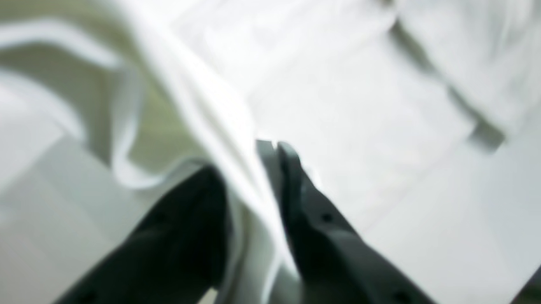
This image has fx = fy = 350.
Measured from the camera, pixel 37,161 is 20.8 cm away.
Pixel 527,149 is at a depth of 28.1 cm.
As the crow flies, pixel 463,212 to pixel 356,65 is 13.3 cm.
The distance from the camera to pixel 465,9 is 27.8 cm.
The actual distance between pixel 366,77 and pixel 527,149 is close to 14.5 cm.
